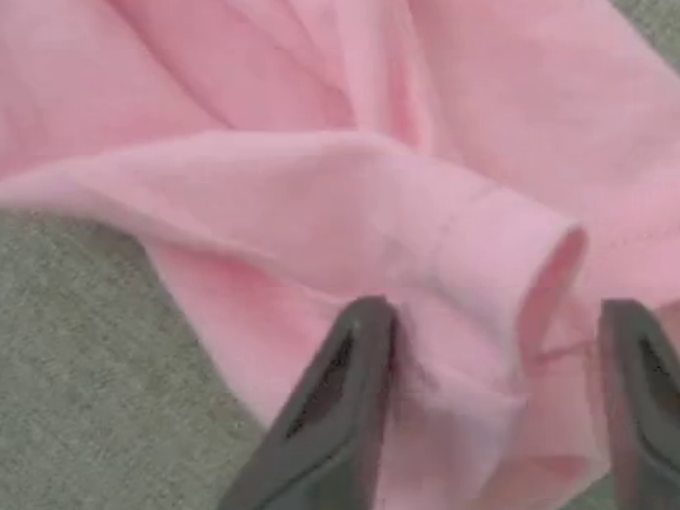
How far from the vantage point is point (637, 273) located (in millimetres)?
122

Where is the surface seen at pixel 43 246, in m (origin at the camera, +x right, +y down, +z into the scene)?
(-0.051, -0.002, 0.155)

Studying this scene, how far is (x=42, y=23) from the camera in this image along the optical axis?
0.155m

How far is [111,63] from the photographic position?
15.3cm

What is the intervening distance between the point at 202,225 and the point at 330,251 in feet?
0.071

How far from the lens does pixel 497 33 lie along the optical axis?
0.139 metres

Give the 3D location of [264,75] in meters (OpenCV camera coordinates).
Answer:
(-0.013, -0.032, 0.150)

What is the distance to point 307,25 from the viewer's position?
14.4 centimetres

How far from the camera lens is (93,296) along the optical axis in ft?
0.493

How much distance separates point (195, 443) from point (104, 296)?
0.030 m

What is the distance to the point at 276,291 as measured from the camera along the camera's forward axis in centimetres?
13.9

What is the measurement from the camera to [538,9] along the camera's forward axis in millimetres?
137

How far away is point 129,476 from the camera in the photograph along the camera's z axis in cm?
14.4

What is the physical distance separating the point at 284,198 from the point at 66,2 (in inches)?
2.32

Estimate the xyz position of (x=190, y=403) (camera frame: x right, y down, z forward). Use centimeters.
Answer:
(-2.4, 2.4, 14.2)
